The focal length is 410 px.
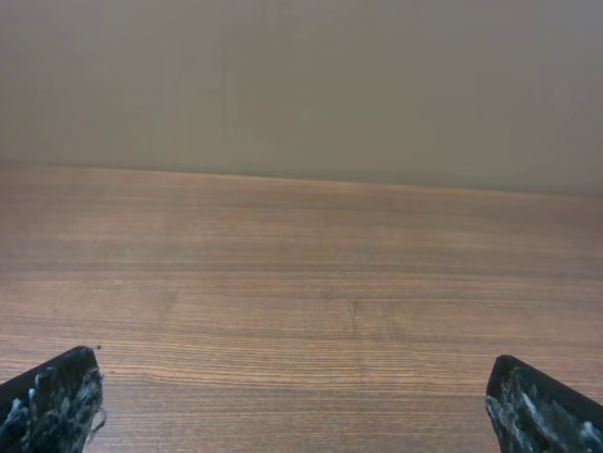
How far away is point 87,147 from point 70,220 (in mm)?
178

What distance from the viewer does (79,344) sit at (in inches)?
12.40

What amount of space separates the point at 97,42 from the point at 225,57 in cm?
16.8

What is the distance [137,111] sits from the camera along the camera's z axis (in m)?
0.58

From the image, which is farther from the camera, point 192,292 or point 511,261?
point 511,261

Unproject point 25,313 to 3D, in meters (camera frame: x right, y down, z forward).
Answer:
(-0.233, 0.074, 0.339)

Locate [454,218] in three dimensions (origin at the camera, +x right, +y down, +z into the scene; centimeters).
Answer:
(20.4, -1.1, 54.7)

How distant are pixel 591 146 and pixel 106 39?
0.72 m

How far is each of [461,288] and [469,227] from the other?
144 millimetres

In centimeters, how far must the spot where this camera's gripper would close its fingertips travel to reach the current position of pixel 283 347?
24.1

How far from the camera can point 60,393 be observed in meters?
0.08

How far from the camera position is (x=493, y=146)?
2.028 ft

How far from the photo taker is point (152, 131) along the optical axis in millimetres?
593

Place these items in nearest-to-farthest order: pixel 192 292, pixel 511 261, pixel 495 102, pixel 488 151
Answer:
pixel 192 292 → pixel 511 261 → pixel 495 102 → pixel 488 151

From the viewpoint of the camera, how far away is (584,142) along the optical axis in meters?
0.62

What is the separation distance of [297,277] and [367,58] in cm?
32.5

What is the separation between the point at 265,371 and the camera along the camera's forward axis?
11.99 inches

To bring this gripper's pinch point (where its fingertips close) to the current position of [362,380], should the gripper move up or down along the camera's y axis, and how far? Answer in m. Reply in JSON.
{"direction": "down", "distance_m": 0.081}

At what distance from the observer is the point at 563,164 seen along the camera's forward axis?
2.079 ft

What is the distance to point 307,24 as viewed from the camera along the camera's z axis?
52.7 centimetres

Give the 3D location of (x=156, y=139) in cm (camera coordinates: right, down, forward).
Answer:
(-21.4, -12.9, 59.9)

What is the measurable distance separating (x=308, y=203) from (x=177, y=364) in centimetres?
30.1

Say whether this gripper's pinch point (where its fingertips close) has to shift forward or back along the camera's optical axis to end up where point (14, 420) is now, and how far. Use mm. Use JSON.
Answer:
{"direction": "back", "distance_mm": 28}

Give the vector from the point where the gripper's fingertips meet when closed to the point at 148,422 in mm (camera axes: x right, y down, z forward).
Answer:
(-98, 93, 168)

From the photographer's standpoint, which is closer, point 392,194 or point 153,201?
point 153,201

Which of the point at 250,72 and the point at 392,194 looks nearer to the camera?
the point at 250,72

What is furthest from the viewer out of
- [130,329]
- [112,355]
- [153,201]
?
[153,201]
